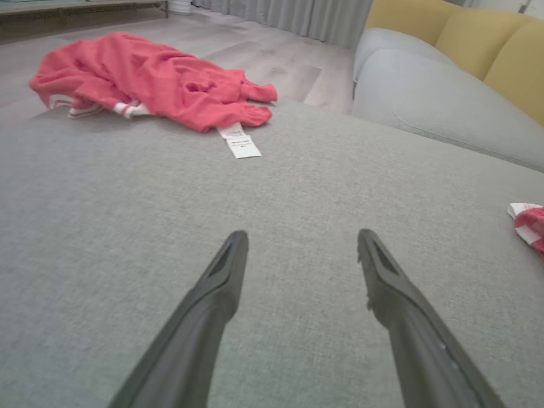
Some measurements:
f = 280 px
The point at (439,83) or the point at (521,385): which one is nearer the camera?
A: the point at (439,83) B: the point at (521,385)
B
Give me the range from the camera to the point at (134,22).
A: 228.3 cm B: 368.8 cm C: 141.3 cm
A
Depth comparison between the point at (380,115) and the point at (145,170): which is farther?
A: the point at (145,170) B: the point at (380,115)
B
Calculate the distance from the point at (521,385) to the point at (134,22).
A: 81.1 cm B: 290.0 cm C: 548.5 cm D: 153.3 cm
B
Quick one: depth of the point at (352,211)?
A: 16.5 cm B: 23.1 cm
B
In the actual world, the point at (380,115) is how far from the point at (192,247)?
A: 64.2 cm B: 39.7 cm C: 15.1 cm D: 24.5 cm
A
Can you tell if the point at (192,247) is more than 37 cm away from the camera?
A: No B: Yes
A
